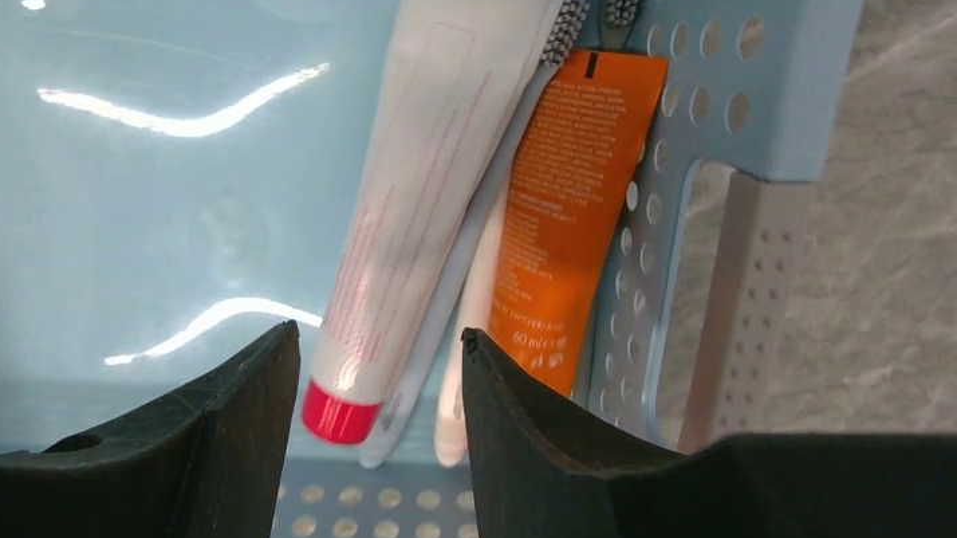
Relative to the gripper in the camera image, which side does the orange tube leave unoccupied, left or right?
Left
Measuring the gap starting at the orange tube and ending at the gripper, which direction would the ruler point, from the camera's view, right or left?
Left
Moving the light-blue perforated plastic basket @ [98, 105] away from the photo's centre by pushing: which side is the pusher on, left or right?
Right
